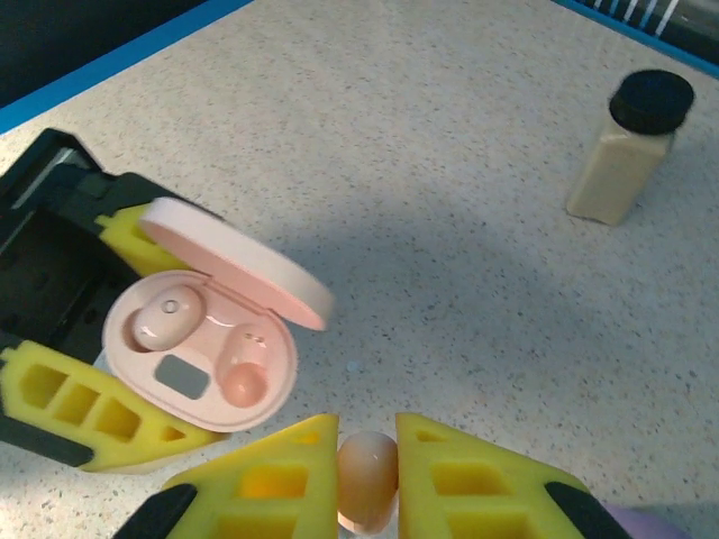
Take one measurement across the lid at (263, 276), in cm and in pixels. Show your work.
True size ≈ 5.7 cm
Endpoints: (145, 208), (331, 315)
Size in pixels = sqrt((331 - 145)^2 + (315 - 208)^2) = 215 px
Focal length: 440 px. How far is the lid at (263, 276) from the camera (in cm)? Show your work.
Distance = focal length * true size / size in pixels = 440 * 5.7 / 215 = 11.7 cm
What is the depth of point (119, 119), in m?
0.467
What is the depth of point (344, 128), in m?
0.420
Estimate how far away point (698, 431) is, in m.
0.262
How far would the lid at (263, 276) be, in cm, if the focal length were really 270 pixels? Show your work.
Distance = focal length * true size / size in pixels = 270 * 5.7 / 215 = 7.2 cm
